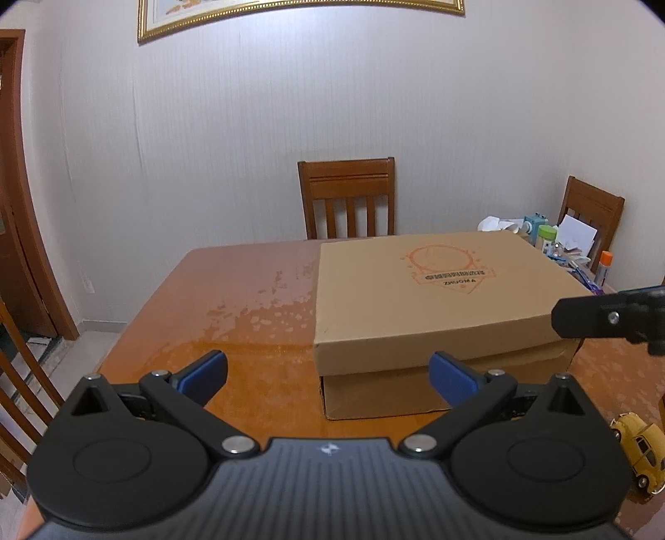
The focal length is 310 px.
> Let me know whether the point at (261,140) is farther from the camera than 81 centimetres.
Yes
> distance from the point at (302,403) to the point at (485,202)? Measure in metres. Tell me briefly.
The distance of the point at (302,403) from the point at (485,202) is about 1.302 metres.
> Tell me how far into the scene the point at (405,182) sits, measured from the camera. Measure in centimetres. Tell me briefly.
In camera coordinates, the point at (405,182) has a depth of 124.1 centimetres.
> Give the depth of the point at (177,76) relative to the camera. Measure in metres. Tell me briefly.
Measured from the camera, the point at (177,76) is 0.992 metres away.
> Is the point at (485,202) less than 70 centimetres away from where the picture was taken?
No
